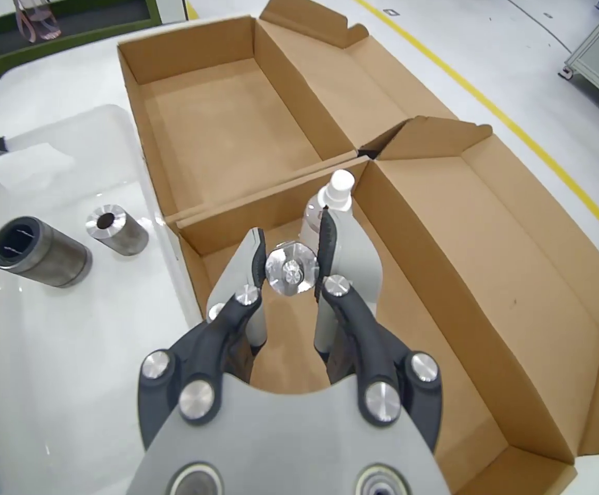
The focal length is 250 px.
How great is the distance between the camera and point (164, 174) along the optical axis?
1.018 feet

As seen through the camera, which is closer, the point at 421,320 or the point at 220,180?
the point at 421,320

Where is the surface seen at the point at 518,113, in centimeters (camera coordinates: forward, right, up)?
(151.6, 148.8, 90.1)

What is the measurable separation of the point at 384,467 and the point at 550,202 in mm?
451

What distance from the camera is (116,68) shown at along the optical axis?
0.39 metres

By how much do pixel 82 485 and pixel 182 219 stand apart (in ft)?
0.82

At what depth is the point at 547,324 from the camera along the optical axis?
0.24 meters

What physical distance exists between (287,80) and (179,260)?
0.31 metres

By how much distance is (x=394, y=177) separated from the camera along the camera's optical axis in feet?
0.87

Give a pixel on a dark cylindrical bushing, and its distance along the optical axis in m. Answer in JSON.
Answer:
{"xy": [39, 257], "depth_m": 0.211}

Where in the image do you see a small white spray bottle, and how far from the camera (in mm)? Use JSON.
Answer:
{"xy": [339, 186], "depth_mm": 163}

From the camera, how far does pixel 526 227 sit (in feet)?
1.09

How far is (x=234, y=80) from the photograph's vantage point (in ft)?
1.30

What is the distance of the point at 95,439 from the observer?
0.712ft

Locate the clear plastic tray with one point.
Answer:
(55,131)

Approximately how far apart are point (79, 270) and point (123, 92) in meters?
0.31

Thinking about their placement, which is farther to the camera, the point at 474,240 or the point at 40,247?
the point at 474,240

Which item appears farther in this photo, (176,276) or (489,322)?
(489,322)

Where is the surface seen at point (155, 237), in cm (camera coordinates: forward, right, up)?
(28.8, -17.1, 1.1)

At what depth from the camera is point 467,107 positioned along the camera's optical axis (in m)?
1.45

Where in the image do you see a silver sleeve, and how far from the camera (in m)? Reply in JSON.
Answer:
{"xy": [116, 230], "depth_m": 0.237}
